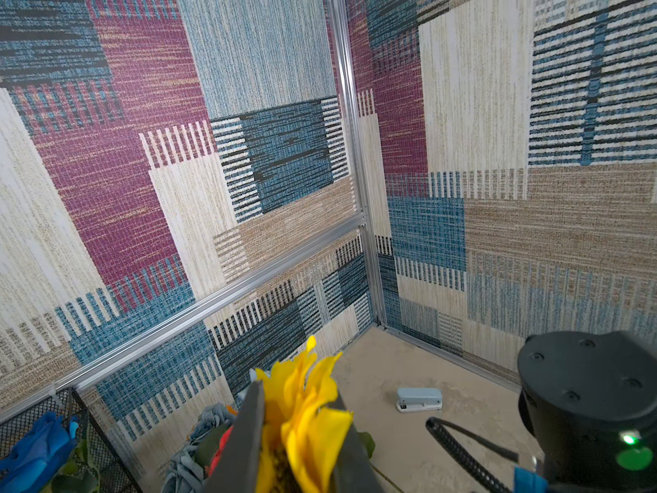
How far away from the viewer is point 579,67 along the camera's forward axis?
473 millimetres

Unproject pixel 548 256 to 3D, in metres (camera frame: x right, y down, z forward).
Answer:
(0.458, 0.019, 0.626)

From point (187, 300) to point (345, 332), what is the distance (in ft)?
1.760

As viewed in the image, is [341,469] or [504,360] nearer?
[341,469]

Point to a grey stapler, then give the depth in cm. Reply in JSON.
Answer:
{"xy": [419, 398], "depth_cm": 70.1}

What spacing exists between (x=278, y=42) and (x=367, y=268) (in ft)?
2.279

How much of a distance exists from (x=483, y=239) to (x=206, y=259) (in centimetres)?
65.3

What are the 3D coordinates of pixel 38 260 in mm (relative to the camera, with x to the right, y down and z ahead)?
(-452, 20, 387)

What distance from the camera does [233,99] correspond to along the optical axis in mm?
557

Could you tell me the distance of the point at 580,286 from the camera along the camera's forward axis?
0.610 meters

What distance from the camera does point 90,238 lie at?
0.430 metres

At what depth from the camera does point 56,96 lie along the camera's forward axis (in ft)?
1.211

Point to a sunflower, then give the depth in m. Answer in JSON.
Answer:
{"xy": [306, 427], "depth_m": 0.074}

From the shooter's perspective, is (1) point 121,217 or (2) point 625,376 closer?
(2) point 625,376

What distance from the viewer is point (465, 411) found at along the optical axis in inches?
27.17

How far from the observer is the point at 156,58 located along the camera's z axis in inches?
17.67

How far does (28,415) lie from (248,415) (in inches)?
22.86

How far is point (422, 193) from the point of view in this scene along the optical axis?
30.06 inches

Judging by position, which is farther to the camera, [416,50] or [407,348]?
[407,348]
